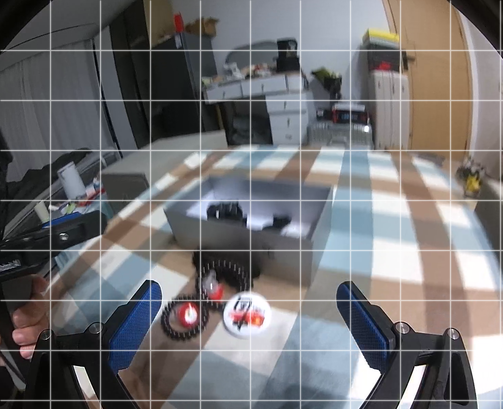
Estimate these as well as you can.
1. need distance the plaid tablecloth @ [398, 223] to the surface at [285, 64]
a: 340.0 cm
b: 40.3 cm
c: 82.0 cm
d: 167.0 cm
d
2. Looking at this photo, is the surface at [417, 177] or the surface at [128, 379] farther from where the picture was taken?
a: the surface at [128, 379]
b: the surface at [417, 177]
b
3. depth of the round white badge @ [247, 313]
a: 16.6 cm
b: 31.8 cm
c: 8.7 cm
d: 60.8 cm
a
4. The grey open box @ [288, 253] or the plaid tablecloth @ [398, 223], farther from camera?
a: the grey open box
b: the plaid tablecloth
b
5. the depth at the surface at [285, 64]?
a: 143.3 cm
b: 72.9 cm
a
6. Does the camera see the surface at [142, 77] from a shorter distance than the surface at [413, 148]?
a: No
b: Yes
a
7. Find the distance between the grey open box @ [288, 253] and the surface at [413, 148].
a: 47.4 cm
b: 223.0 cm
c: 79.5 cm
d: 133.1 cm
b
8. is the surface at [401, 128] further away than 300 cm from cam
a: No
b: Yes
a
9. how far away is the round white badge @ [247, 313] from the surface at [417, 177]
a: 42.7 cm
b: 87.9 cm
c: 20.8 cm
a
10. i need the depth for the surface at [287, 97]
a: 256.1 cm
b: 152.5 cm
b
